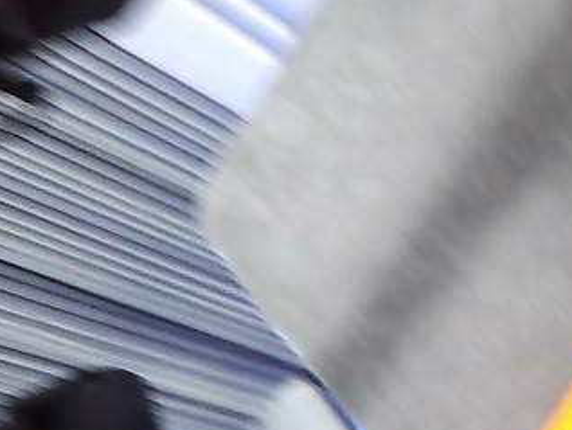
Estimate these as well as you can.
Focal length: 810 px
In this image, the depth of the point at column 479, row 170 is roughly 18in.
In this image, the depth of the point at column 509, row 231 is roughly 17in.
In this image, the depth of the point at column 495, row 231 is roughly 17in.
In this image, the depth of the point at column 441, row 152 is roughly 20in.
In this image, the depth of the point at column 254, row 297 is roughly 25in.
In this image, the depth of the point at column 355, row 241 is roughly 21in.
